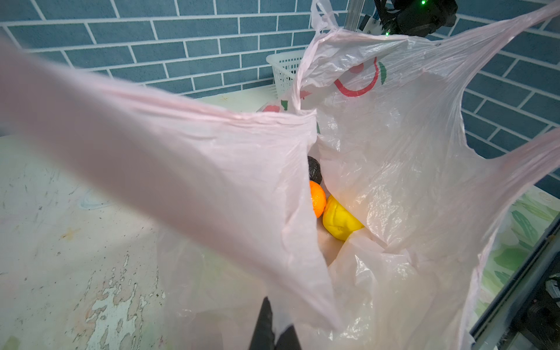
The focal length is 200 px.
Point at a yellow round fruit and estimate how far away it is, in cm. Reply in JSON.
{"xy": [341, 224], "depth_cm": 27.7}
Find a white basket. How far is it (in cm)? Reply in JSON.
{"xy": [284, 61], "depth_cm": 56.6}
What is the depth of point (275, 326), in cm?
7.6
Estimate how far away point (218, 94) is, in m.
0.620
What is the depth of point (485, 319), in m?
0.254
